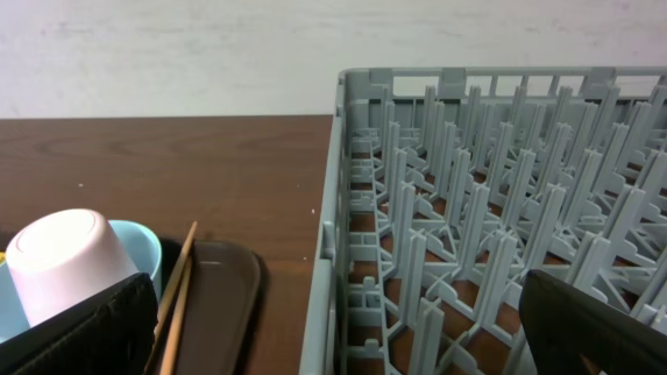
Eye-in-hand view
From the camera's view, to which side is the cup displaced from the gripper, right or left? Left
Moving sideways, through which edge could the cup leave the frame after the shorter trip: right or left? Left
